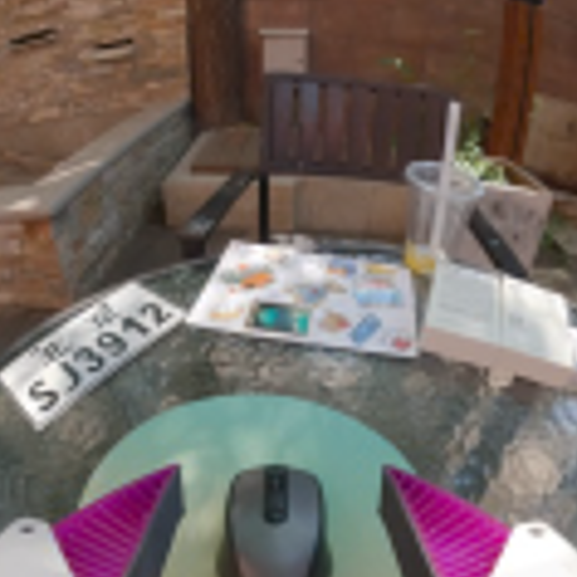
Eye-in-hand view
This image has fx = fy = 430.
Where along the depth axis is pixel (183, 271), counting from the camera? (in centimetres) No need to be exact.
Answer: about 46 cm
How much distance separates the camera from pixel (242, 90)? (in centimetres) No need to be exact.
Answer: about 293 cm
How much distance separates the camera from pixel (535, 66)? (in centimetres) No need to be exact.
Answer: about 161 cm
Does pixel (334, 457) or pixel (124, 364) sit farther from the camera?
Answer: pixel (124, 364)
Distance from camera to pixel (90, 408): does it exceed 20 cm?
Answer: yes
